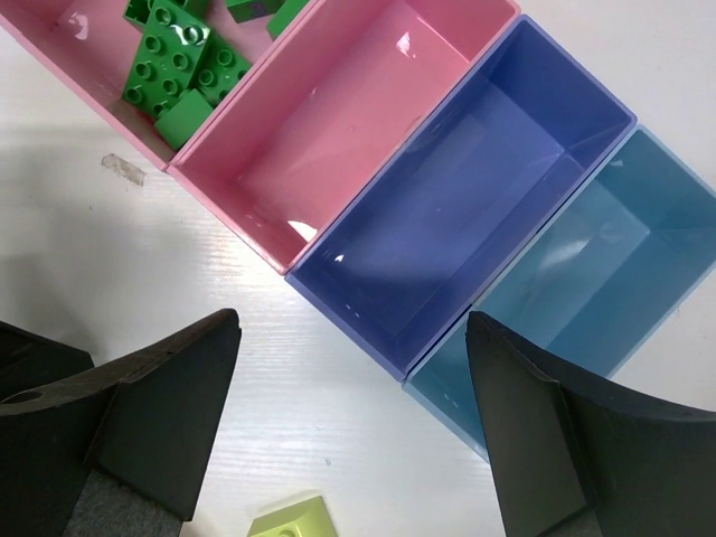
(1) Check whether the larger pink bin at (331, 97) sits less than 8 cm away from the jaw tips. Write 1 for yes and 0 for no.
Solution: 0
